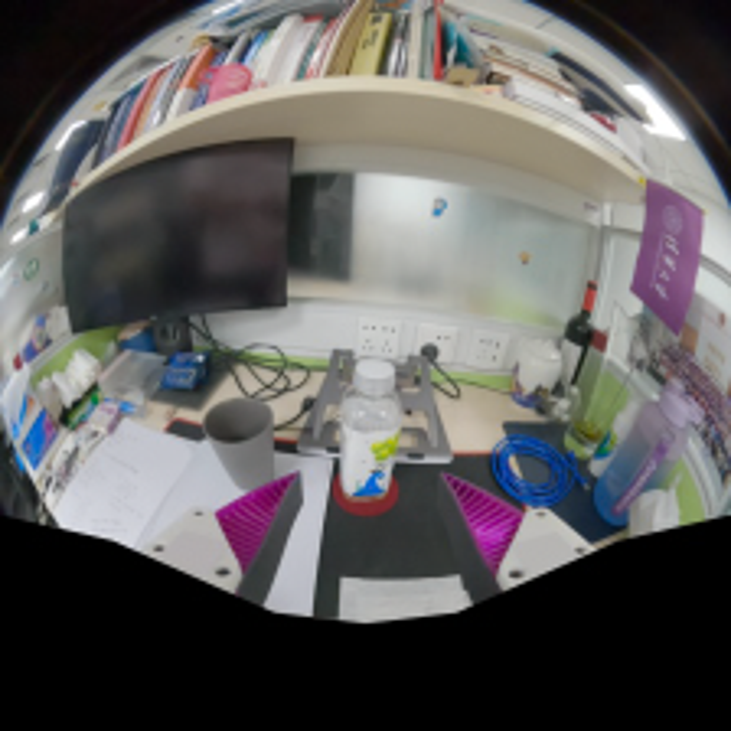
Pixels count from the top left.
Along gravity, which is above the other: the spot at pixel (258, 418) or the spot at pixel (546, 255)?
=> The spot at pixel (546, 255) is higher.
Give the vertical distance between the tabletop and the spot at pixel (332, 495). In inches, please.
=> Its height is 0.0 inches.
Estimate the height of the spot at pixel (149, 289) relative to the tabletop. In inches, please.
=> It's 8.4 inches up.
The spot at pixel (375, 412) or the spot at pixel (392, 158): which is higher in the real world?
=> It's the spot at pixel (392, 158).
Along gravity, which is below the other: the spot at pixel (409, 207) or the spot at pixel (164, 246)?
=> It's the spot at pixel (164, 246).
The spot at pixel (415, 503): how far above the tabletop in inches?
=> It's 0.0 inches up.
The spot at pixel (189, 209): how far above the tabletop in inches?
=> It's 13.8 inches up.
